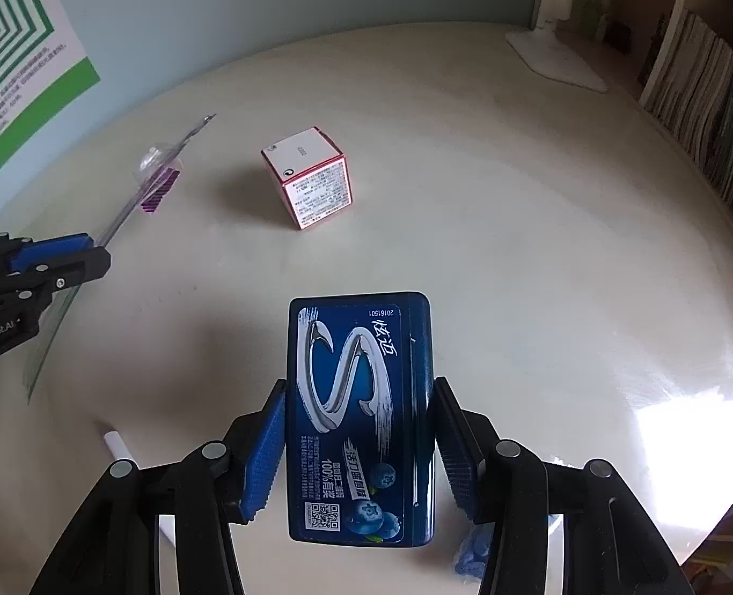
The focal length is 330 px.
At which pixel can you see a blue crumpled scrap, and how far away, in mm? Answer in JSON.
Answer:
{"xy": [472, 552], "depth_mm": 121}

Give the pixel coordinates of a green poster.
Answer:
(8, 91)

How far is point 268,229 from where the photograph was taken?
233mm

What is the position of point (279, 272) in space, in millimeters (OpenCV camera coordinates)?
(-59, -17, 218)

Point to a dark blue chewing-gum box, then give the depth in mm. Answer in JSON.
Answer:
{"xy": [361, 418], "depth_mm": 104}

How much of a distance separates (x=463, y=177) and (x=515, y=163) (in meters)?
0.052

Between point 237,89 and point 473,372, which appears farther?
point 237,89

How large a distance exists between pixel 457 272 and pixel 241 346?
146 millimetres

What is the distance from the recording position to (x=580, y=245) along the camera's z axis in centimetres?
20.4

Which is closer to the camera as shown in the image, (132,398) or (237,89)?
(132,398)

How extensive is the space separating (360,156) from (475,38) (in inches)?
12.33

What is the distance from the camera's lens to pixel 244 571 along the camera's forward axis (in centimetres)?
14.1

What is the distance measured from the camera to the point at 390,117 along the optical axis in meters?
0.271

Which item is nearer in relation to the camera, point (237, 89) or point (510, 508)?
point (510, 508)

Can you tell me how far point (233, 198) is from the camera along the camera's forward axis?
251 mm

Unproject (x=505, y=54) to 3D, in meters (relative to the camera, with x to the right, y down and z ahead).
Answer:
(0.186, -0.324, 0.320)

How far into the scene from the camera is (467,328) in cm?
19.0

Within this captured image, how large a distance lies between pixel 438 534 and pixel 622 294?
0.661 ft

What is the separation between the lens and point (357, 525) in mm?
91

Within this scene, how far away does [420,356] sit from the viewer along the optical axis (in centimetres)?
11.0
